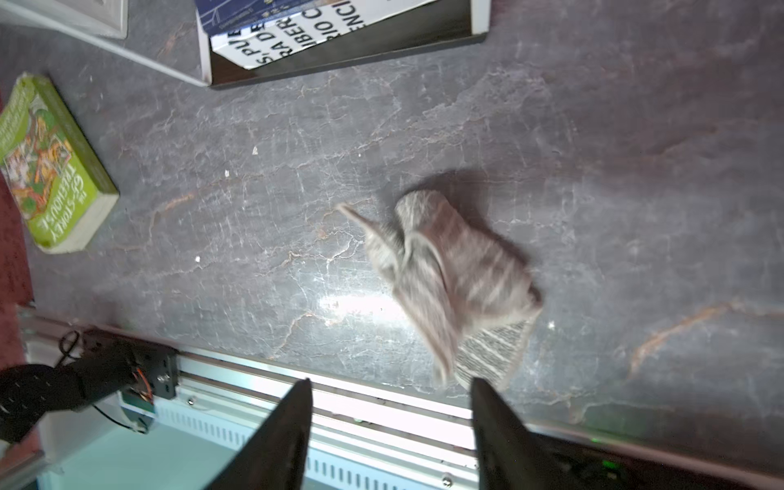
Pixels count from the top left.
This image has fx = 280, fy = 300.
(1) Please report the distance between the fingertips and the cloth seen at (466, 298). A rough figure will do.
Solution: about 141 millimetres
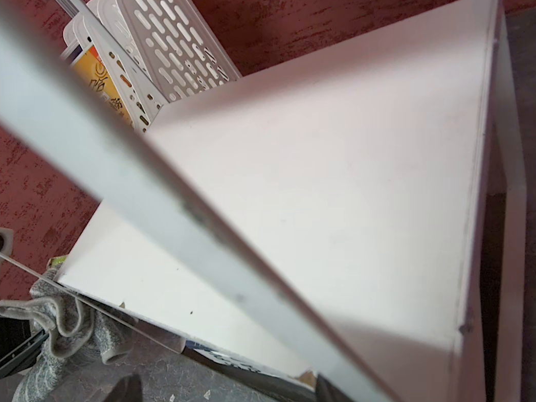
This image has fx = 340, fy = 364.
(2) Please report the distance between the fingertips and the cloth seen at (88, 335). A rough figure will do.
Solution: about 258 millimetres
